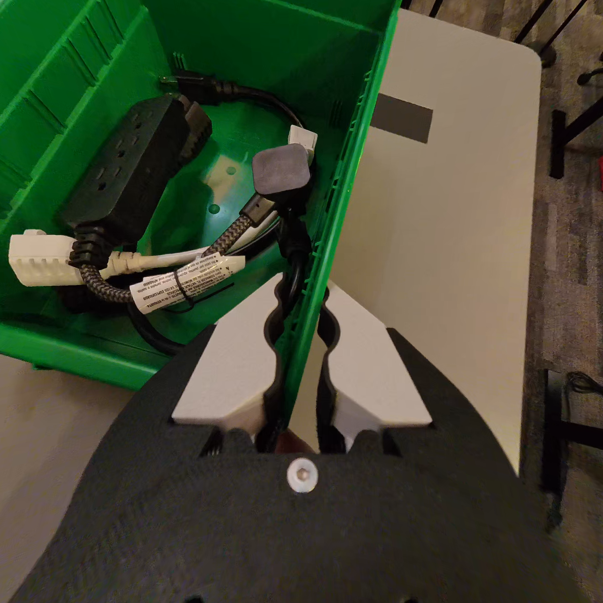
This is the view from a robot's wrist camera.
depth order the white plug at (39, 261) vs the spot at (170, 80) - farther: The spot at (170, 80)
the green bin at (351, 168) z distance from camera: 0.122 metres
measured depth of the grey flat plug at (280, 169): 0.140 metres
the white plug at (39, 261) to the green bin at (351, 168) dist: 0.175 metres
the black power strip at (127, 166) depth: 0.154 metres
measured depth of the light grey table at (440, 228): 0.241 metres
